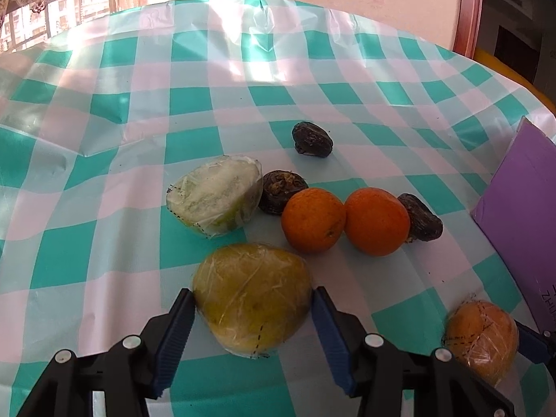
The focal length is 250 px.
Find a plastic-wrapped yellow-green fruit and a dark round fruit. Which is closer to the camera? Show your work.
Plastic-wrapped yellow-green fruit: at (251, 289), depth: about 10.1 cm
Dark round fruit: at (280, 183), depth: about 16.1 cm
Comparison: 10.1 < 16.1
Closer to the camera: plastic-wrapped yellow-green fruit
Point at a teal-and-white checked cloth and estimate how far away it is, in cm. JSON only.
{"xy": [60, 143], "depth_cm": 19.7}
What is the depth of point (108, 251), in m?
0.15
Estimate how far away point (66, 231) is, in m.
0.16
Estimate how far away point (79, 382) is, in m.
0.06
